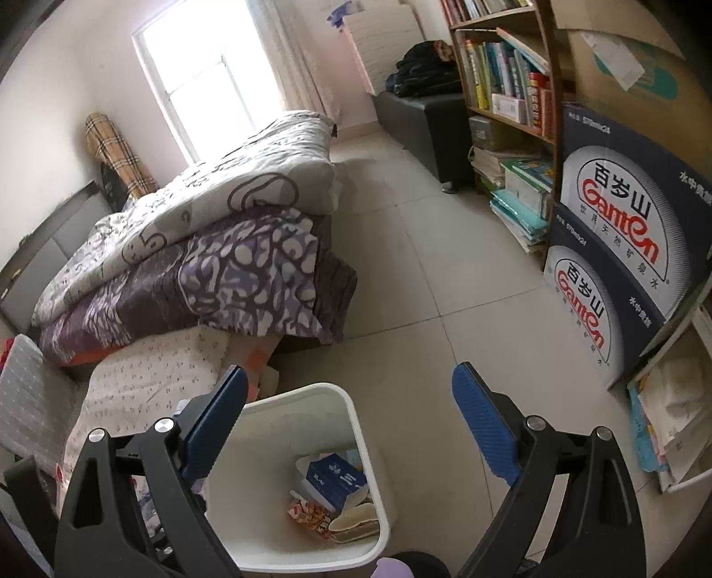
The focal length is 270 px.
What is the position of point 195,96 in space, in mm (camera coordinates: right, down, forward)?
(-1427, -1829, 1726)

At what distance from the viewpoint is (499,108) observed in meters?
0.56

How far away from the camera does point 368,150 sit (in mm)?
1742

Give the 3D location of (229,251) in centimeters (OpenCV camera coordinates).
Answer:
(-21.6, -7.7, 45.6)

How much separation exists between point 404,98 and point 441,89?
0.19m

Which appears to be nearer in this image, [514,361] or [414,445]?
[414,445]

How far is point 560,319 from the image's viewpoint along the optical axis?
0.53 m

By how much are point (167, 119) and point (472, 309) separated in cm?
287.7

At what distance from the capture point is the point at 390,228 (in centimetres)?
98.5

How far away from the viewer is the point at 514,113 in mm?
504

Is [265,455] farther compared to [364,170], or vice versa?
[364,170]

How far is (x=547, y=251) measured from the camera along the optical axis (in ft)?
1.86

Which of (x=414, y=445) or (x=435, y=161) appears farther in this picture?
(x=435, y=161)

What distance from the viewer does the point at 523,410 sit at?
431 mm

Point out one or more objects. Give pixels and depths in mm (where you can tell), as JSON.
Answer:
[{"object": "red printed wrapper", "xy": [309, 514], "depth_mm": 356}, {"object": "wooden bookshelf", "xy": [503, 76]}]

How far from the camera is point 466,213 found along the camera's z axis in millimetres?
914

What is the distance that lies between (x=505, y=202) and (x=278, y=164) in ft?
2.03

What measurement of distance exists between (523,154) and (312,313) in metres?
0.80
